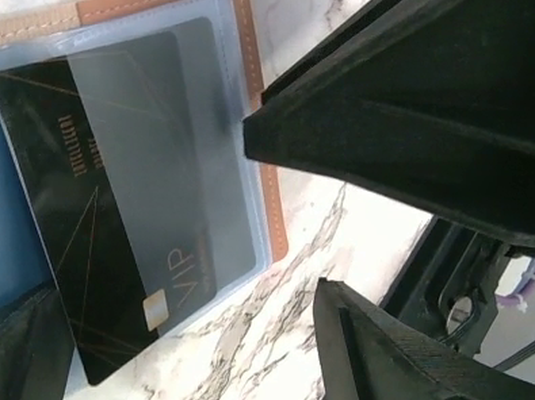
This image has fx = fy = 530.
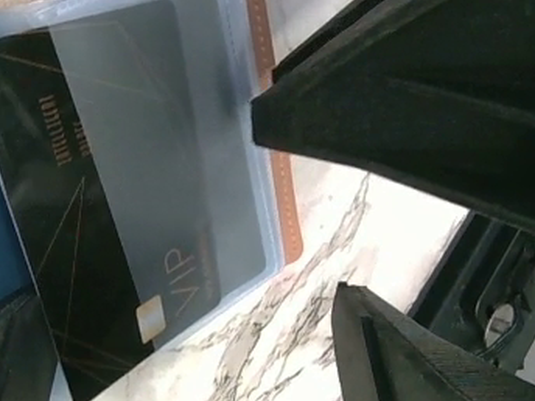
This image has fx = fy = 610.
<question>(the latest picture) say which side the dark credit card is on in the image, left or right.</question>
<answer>Left.</answer>
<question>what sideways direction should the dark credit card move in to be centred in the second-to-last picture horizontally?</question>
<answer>Right.</answer>
